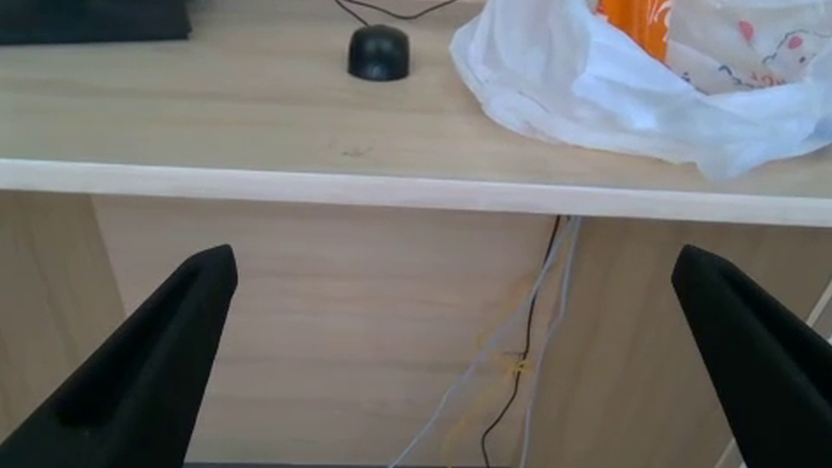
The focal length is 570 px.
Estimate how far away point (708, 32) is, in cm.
50.9
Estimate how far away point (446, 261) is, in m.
0.927
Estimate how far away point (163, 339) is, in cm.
9.7
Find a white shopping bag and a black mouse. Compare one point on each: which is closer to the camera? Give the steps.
White shopping bag: at (729, 109), depth ≈ 31.6 cm
Black mouse: at (376, 49), depth ≈ 45.7 cm
Comparison: 31.6 < 45.7
Closer: white shopping bag
